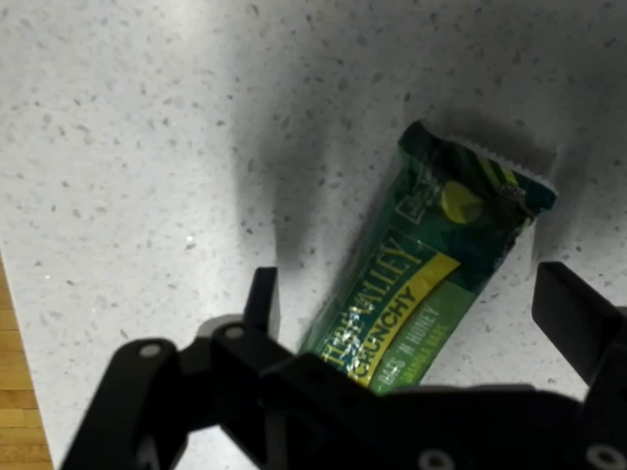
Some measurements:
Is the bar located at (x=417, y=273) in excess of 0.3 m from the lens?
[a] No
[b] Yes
a
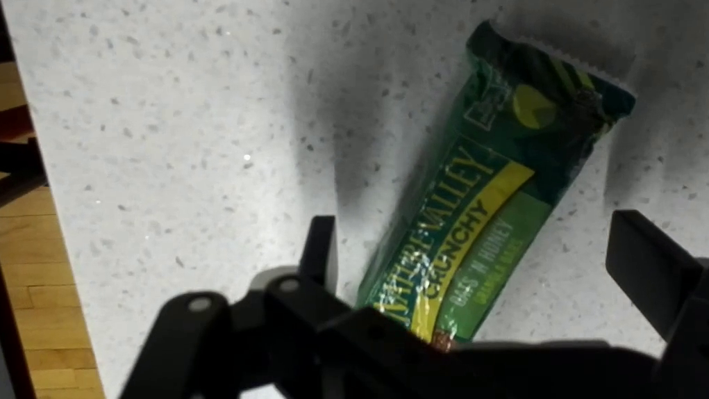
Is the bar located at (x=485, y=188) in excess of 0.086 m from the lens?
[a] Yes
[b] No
a
